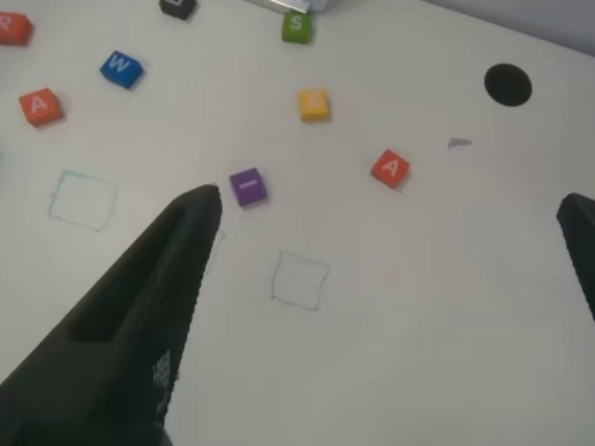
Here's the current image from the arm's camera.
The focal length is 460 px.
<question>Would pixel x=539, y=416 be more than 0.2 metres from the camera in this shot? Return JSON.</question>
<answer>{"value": true}</answer>
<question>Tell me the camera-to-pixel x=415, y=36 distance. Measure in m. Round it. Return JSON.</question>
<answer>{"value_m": 0.54}</answer>
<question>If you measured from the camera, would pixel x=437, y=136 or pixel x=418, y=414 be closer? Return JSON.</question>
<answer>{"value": "pixel x=418, y=414"}</answer>
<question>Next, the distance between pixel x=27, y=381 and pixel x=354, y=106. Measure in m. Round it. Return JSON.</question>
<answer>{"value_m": 0.47}</answer>
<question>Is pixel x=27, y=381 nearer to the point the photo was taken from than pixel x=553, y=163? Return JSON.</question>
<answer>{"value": true}</answer>
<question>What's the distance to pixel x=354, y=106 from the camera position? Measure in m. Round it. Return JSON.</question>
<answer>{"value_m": 0.51}</answer>
